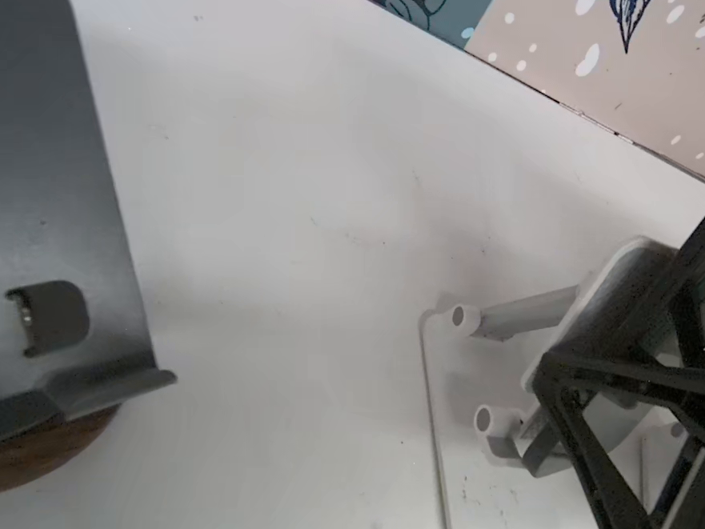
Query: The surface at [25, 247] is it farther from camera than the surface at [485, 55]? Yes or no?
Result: no
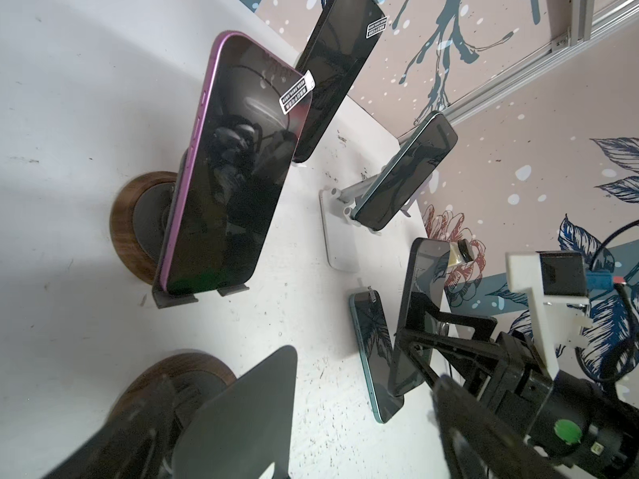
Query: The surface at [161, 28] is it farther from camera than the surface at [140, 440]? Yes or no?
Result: yes
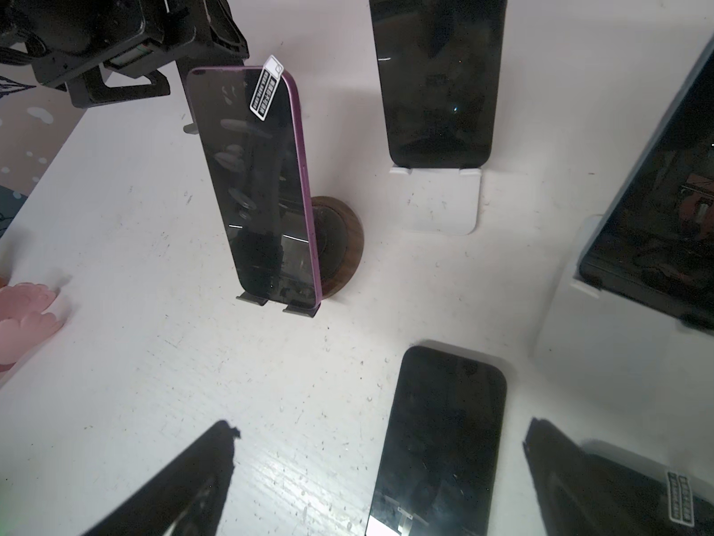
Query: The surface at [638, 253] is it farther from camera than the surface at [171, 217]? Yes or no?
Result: no
